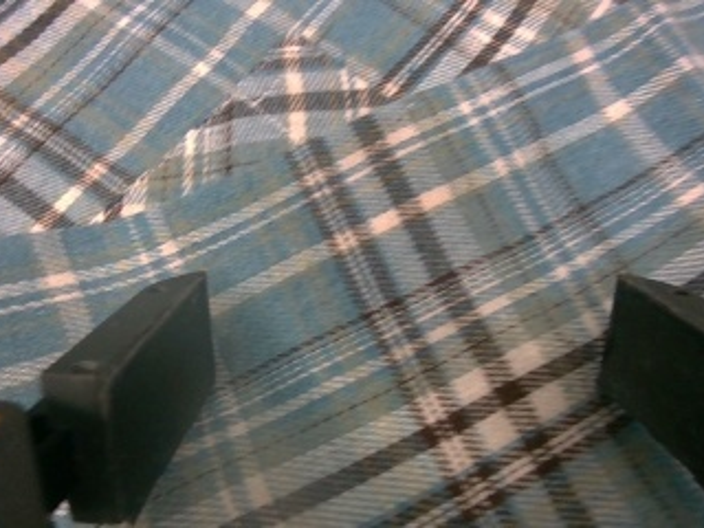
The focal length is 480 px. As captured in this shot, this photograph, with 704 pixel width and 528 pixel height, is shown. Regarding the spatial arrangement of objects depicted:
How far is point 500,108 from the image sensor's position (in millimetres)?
113

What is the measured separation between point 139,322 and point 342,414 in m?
0.044

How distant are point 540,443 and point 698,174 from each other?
72 millimetres

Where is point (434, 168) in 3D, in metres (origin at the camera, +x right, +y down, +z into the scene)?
(0.019, -0.022, 0.109)

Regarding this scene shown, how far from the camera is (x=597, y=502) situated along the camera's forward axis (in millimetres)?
89

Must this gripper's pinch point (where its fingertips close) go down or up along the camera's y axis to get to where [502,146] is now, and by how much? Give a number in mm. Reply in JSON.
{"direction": "up", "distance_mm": 34}

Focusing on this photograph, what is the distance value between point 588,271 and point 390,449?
0.056 metres

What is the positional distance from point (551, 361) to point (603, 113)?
62 millimetres

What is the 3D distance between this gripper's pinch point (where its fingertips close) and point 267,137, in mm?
49

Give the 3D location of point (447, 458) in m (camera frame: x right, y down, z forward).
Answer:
(0.019, 0.038, 0.092)

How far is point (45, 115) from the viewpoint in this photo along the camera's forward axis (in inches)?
4.67

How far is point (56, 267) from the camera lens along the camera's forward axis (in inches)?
4.11

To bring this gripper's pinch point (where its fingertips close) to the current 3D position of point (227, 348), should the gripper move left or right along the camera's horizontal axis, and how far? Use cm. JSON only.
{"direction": "left", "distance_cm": 3.7}

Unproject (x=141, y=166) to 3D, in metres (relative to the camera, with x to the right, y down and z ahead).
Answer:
(-0.049, -0.023, 0.113)

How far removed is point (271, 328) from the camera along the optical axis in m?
0.100

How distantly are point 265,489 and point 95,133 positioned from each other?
3.58 inches

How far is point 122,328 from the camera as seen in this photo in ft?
0.222

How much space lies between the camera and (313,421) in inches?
3.72

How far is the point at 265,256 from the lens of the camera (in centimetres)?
10.5

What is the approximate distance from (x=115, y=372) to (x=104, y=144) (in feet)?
0.251

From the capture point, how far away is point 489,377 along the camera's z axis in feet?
0.316

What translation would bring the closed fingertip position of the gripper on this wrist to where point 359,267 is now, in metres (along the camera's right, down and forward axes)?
(-0.010, -0.006, -0.009)
